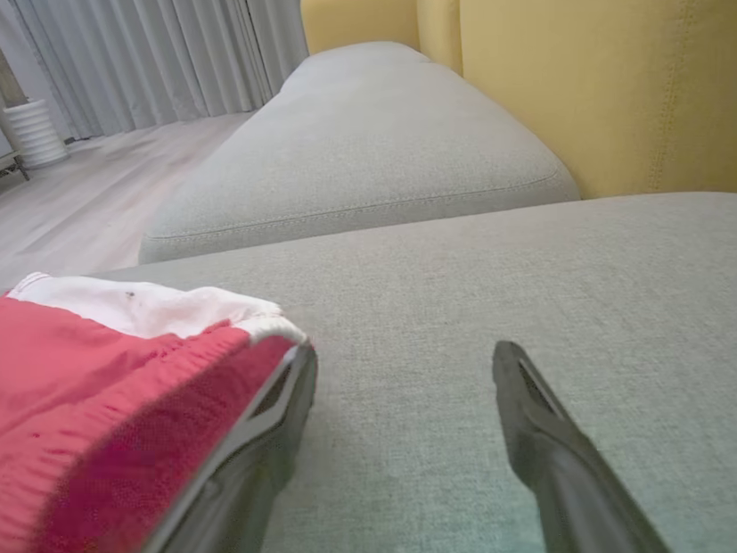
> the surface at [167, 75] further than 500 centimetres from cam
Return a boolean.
false
